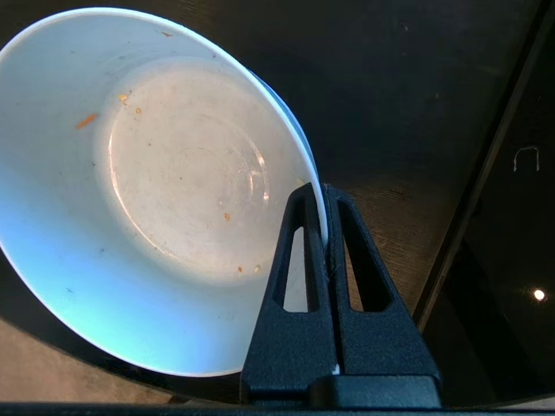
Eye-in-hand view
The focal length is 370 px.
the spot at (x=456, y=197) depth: 7.9 in
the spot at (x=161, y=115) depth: 6.5 in
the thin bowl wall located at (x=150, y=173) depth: 6.9 in
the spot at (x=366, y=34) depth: 7.8 in
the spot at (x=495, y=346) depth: 8.3 in
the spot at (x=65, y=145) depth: 6.2 in
